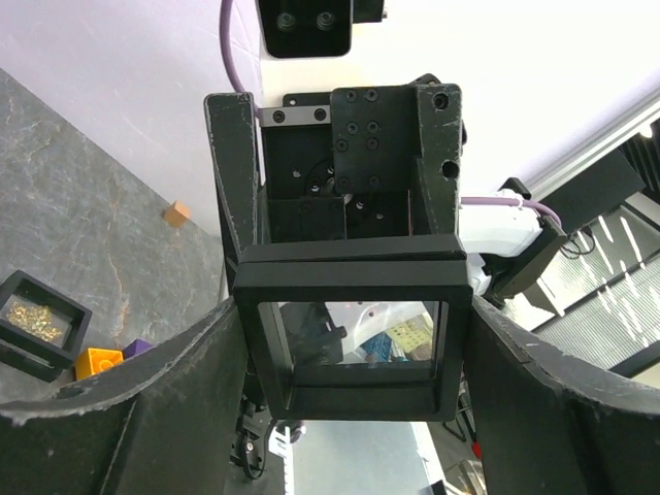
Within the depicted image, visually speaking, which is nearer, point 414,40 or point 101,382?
point 101,382

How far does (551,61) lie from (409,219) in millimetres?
611

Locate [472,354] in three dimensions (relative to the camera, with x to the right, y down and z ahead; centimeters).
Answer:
(3.9, 2.9, 12.0)

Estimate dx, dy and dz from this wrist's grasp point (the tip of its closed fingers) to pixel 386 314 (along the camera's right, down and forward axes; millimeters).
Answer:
(54, 55, 342)

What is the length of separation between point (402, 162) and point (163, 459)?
17.3 centimetres

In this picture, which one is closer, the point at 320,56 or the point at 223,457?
the point at 223,457

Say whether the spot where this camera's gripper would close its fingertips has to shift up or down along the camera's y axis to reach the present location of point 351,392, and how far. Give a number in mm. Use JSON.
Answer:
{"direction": "down", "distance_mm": 32}

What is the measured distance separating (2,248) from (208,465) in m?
0.41

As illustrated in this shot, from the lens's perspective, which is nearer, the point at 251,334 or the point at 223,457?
the point at 223,457

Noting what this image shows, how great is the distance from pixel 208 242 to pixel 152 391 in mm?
660

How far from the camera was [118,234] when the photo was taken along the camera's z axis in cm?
55.0

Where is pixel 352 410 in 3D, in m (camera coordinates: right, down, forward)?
(0.008, 0.057, 0.155)

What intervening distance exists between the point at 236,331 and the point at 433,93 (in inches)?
5.53

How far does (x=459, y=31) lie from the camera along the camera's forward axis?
637mm

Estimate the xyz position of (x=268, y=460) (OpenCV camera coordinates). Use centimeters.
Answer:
(-6.8, 24.0, 50.5)

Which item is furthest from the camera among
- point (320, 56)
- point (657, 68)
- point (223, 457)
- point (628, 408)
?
point (657, 68)

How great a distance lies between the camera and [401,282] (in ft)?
0.40

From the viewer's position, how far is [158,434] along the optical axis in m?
0.07

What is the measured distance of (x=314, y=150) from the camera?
0.757 ft

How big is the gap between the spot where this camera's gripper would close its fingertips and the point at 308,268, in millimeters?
28

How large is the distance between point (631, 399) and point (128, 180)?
0.67m

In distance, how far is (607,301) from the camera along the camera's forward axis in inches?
154.63

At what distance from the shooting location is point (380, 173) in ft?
0.72

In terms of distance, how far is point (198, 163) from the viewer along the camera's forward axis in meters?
0.70

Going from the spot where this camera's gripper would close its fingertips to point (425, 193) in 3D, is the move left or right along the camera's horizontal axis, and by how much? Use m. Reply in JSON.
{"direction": "right", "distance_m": 0.032}

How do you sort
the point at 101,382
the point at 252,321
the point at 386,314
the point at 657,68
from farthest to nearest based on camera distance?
the point at 657,68 → the point at 386,314 → the point at 252,321 → the point at 101,382

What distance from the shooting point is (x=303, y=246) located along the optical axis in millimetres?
136
